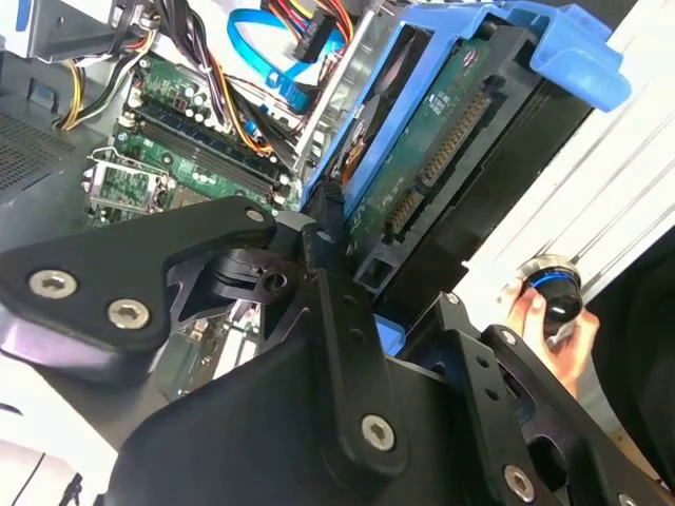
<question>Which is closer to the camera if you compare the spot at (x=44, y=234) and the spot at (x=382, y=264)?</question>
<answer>the spot at (x=382, y=264)</answer>
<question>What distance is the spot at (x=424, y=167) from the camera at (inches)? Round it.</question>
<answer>4 inches</answer>
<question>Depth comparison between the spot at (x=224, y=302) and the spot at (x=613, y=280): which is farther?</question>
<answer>the spot at (x=613, y=280)</answer>
